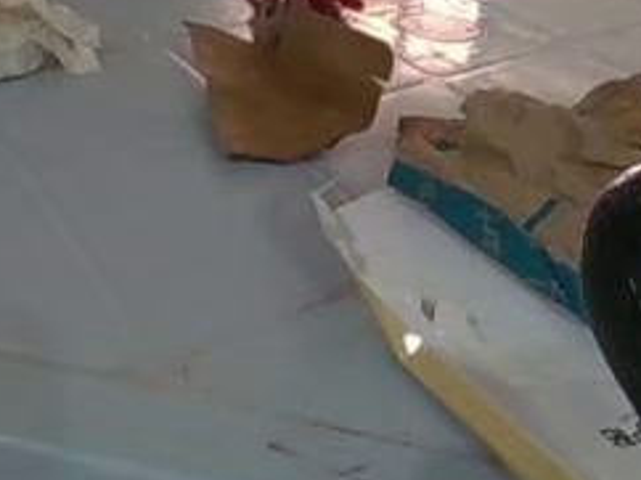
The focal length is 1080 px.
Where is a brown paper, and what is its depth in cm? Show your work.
Position in the image: (290, 94)
Opposite edges: (208, 97), (391, 65)
Size in pixels = √((391 - 208)² + (97 - 65)²) = 186 px
Real size ≈ 8.1 cm
Depth = focal length · real size / size in pixels = 1080 · 8.1 / 186 = 47.0 cm
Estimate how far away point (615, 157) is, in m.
0.380
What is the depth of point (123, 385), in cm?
29.7
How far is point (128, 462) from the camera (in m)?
0.269
